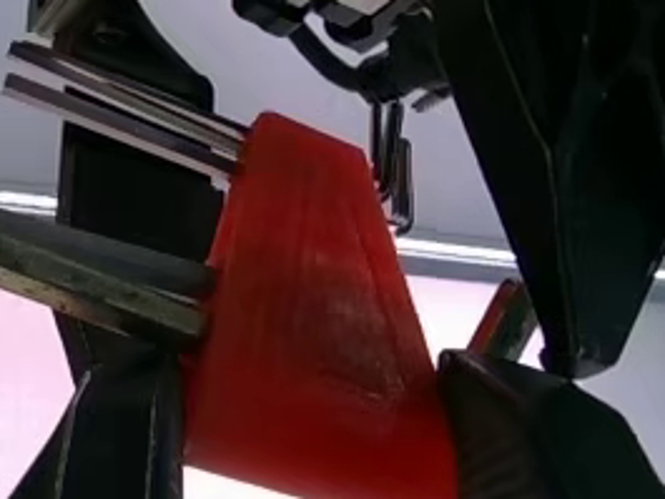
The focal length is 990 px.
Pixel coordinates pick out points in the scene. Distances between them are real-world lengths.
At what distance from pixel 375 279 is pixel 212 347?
2.4cm

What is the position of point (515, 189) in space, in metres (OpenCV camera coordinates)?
(0.018, -0.006, 0.104)

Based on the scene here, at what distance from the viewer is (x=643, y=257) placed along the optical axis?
109 millimetres

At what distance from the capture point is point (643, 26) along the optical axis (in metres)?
0.104

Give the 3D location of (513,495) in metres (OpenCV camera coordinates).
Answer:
(0.014, 0.020, 0.082)

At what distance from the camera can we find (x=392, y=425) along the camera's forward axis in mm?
98

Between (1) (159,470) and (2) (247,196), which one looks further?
(2) (247,196)

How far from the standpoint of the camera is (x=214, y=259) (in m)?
0.112

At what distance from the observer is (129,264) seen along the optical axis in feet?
0.331

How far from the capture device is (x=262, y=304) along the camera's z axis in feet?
0.344

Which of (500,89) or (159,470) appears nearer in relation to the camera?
(159,470)

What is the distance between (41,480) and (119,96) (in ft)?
0.296

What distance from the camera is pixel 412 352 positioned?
0.106 meters

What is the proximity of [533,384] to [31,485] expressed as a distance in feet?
0.146

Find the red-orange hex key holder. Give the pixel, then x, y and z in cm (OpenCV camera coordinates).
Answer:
(319, 339), at (-0.1, 0.9, 10.3)

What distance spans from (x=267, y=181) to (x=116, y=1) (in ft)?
0.141

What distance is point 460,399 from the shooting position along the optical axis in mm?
98
